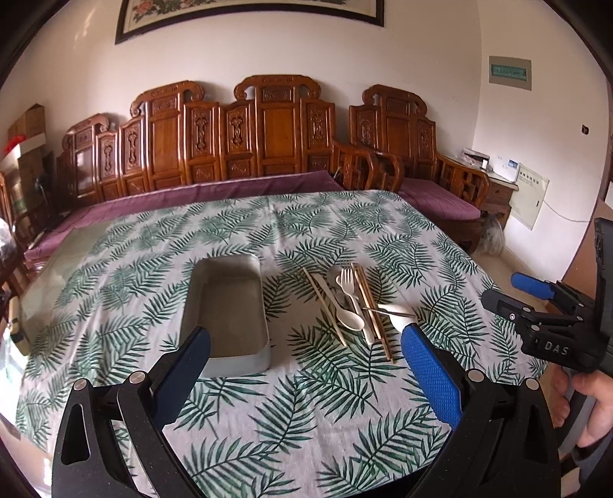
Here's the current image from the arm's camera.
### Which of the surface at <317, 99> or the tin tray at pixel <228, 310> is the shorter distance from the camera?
The tin tray at pixel <228, 310>

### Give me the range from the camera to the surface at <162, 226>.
601 mm

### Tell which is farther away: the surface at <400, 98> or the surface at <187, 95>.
The surface at <400, 98>

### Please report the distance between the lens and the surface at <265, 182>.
1197 mm

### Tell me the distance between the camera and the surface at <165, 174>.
1182 mm

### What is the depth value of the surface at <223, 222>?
620 mm

